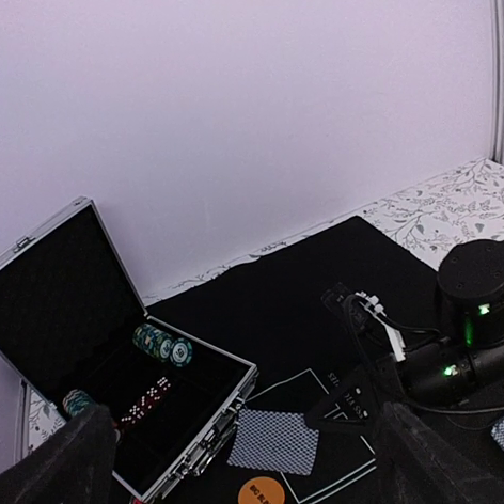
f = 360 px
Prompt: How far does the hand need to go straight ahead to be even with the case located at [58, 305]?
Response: Close to 278 mm.

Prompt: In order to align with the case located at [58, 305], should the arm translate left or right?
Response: It's left for the case located at [58, 305].

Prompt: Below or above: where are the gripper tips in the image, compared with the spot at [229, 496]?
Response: In the image, the gripper tips are above the spot at [229, 496].

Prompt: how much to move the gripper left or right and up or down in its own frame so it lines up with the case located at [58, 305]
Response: The gripper should go 236 mm left and 163 mm down.

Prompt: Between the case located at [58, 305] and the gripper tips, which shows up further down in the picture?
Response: The gripper tips are further down in the picture.

